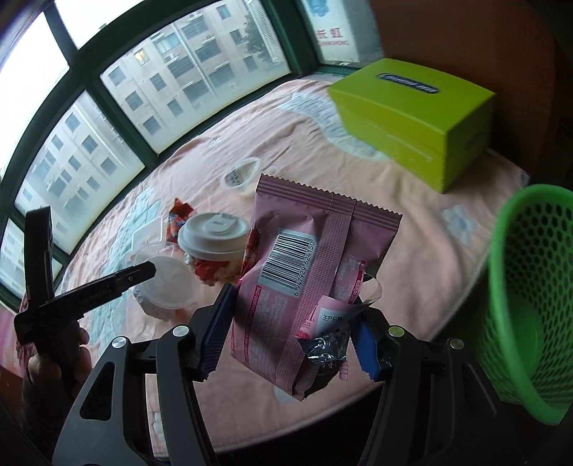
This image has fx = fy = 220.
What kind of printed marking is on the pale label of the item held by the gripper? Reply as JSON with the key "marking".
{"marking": "barcode"}
At what distance from the camera does the spot at (x=292, y=219) appear in cm? Format: JSON
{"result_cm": 9.2}
For the spot at (x=245, y=139) and the spot at (x=423, y=185), whose distance to the camera is larger? Format: JSON
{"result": "spot at (x=245, y=139)"}
does the spot at (x=277, y=273) sit further than 20 cm away from the lens
Format: JSON
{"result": false}
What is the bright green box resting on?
The box is resting on a surface covered with a pale patterned cloth.
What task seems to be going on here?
Picking up litter or wrappers
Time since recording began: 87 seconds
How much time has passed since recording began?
87 seconds
Find how much deeper the spot at (x=167, y=103) is than the pink snack wrapper at (x=304, y=257) in this image. (Unit: cm) Format: JSON
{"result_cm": 44.7}
